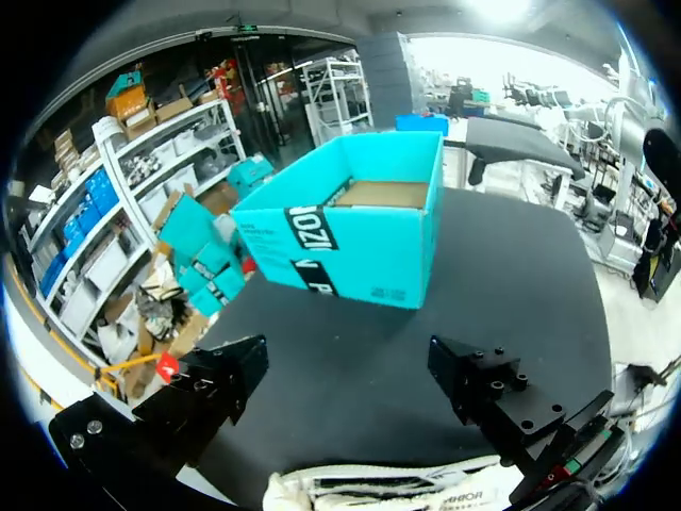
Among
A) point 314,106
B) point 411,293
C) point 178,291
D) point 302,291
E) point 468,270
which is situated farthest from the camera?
point 314,106

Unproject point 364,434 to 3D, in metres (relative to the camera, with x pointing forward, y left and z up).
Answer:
(0.195, -0.019, -0.191)

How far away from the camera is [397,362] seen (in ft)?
0.83

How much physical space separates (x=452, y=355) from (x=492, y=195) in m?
0.56

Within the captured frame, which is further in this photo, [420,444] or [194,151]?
[194,151]

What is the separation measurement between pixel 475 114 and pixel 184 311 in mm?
5255

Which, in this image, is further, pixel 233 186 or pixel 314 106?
pixel 314 106

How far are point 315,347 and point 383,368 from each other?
0.10 m

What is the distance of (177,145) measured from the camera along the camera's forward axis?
1355 mm

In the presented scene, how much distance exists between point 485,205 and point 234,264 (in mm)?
1326

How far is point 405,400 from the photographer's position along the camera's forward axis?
0.21 meters

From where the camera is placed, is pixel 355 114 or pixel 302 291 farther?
pixel 355 114

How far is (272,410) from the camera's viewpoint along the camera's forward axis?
23.1 cm

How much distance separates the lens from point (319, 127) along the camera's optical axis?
325.5cm

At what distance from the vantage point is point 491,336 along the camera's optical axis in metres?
0.24

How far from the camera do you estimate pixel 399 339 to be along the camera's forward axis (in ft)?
0.91

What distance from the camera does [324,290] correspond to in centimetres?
35.2

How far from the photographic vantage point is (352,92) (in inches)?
122.27

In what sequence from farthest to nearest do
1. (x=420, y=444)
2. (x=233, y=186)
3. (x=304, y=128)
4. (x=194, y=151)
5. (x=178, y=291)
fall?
(x=304, y=128), (x=233, y=186), (x=194, y=151), (x=178, y=291), (x=420, y=444)

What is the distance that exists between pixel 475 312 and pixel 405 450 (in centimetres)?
20.3

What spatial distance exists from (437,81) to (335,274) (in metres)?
5.10

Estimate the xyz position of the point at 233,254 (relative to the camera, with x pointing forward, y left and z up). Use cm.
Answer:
(139.0, 77.3, 4.8)

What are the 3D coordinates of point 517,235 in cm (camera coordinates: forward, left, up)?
(35.7, -34.4, 5.3)
